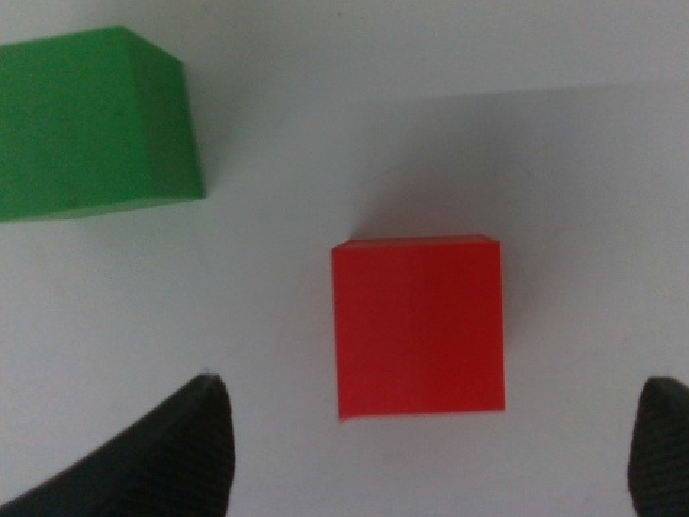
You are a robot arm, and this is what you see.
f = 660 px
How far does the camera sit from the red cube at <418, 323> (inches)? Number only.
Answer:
7.3
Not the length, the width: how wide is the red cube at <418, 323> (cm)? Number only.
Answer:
4.7
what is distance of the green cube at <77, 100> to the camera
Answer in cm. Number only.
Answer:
19.0
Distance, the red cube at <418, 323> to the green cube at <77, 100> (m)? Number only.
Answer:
0.117
